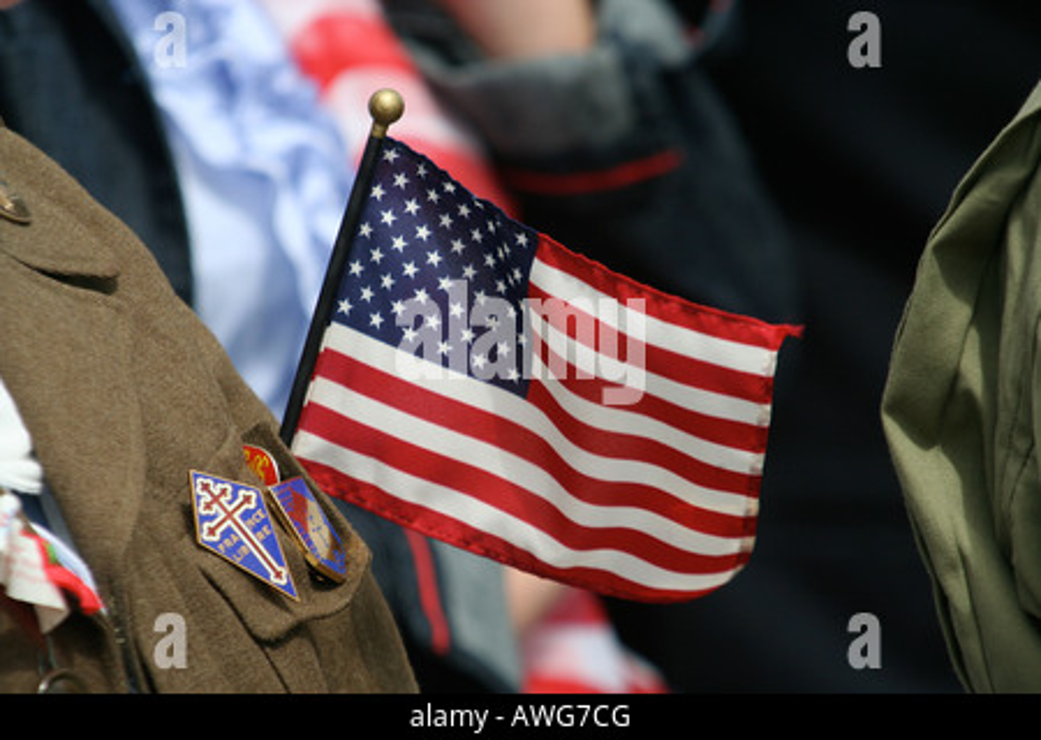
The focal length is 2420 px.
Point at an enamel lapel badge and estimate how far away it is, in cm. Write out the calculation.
Location: (239, 528)
Endpoints: (193, 470), (294, 597)
Apparent size = √((294 − 193)² + (597 − 470)²) = 162 px
Physical size ≈ 4.9 cm
Distance = focal length × physical size ÷ apparent size = 2420 × 4.9 ÷ 162 = 73.2 cm
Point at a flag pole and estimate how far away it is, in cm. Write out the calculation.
Location: (341, 250)
Endpoints: (285, 440), (392, 93)
Apparent size = √((392 − 285)² + (440 − 93)²) = 363 px
Physical size ≈ 11.7 cm
Distance = focal length × physical size ÷ apparent size = 2420 × 11.7 ÷ 363 = 78.0 cm
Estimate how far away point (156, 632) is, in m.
0.697
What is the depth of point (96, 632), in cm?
68.3
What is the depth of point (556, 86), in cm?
106.2
